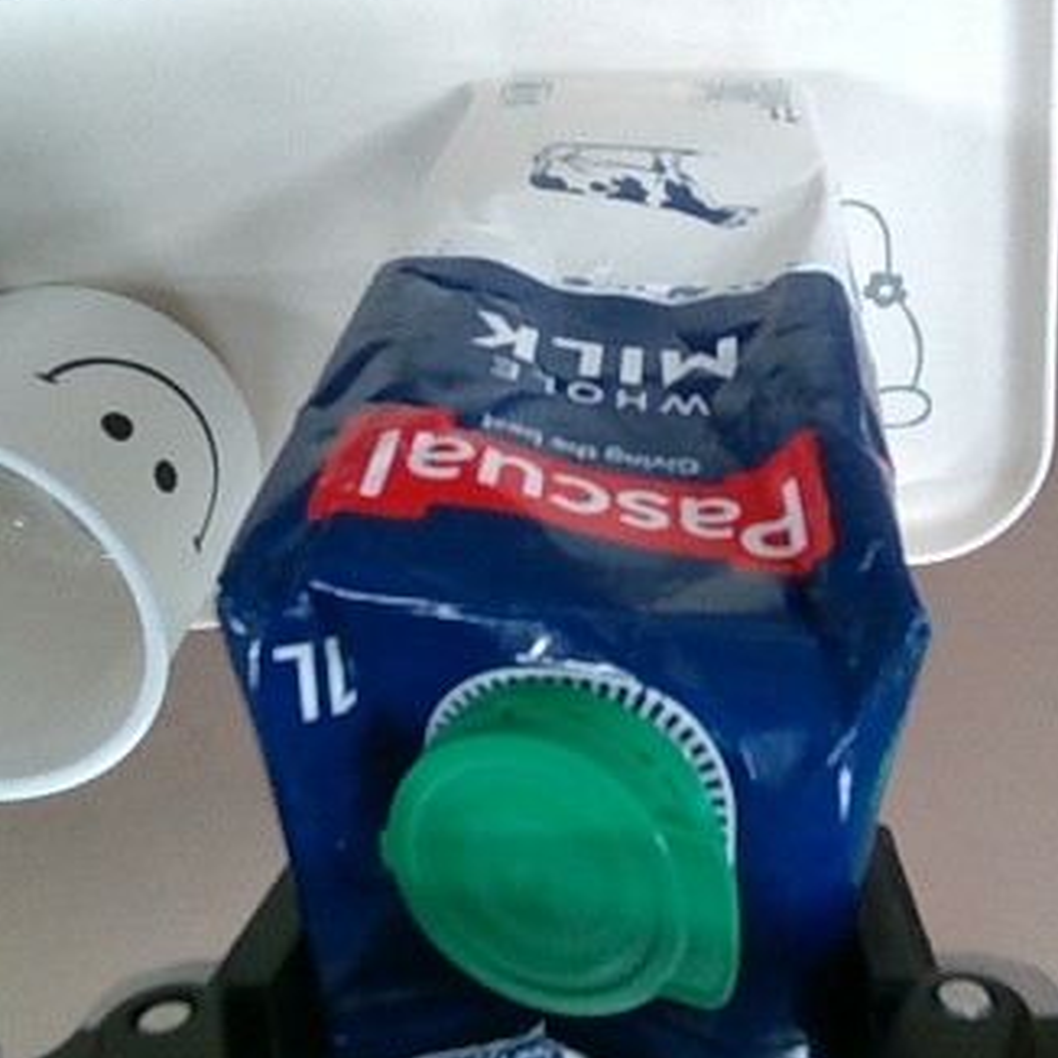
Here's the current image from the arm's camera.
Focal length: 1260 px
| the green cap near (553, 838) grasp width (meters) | 0.032 |
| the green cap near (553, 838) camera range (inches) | 4.5 |
